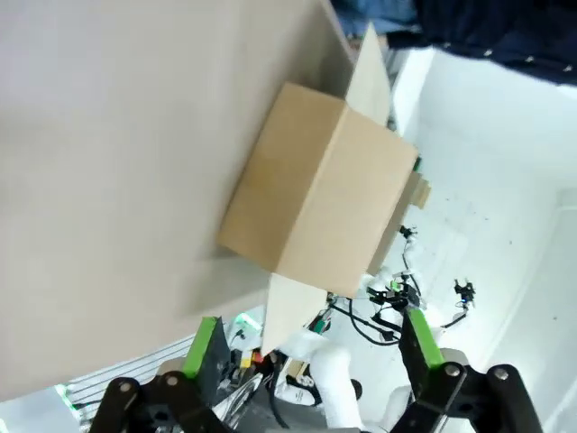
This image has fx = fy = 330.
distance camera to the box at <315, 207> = 43.6cm
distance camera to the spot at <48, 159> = 20.2cm
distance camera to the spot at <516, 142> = 281.4cm
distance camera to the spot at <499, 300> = 319.7cm
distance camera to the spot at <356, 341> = 363.0cm
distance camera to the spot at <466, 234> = 342.1cm
